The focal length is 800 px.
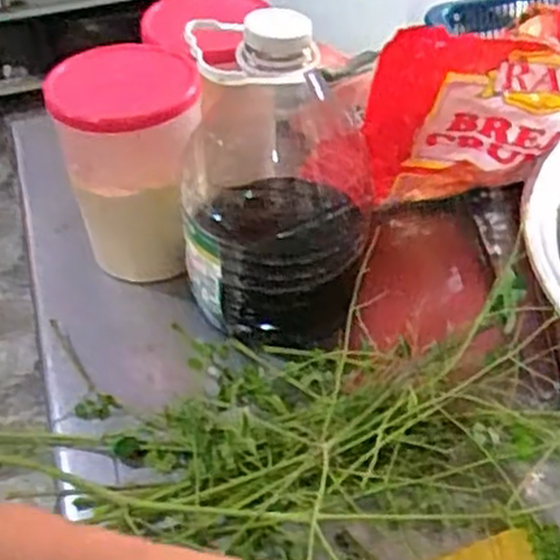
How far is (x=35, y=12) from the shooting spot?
232.7cm

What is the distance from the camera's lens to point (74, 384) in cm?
68.6

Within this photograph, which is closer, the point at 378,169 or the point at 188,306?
the point at 378,169

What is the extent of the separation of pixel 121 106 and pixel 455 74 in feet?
0.85

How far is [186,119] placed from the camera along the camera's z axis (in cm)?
65.6

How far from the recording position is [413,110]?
63.6cm

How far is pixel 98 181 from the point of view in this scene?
2.270 feet

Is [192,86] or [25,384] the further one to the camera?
[25,384]

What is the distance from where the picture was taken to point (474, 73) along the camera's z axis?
58.9 centimetres

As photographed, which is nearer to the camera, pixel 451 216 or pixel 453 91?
pixel 453 91

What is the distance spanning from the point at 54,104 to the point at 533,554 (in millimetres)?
494

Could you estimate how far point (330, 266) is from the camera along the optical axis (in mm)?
645

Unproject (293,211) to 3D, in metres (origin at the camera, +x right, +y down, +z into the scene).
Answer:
(0.011, -0.054, 0.627)

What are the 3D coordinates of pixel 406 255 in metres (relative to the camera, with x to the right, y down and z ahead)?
(0.128, -0.024, 0.801)

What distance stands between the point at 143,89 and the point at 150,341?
0.22 meters

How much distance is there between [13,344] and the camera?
73.28 inches

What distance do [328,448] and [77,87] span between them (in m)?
0.35

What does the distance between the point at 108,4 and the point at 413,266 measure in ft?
5.97

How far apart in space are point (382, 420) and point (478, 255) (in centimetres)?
26.2

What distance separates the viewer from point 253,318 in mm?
688

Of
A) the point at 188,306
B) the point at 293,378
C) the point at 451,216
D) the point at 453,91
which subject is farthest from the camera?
the point at 451,216

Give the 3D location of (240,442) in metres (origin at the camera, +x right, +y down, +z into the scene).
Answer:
(-0.029, 0.119, 0.588)

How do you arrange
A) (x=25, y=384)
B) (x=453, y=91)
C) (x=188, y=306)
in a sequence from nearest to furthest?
(x=453, y=91) → (x=188, y=306) → (x=25, y=384)
